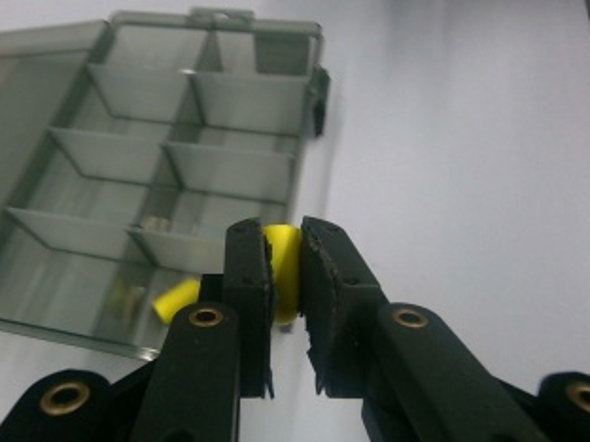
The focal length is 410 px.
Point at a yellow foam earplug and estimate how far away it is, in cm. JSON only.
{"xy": [282, 235], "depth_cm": 9.3}
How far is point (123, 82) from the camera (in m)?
0.238
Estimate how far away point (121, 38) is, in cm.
26.5
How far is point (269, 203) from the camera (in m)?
0.228
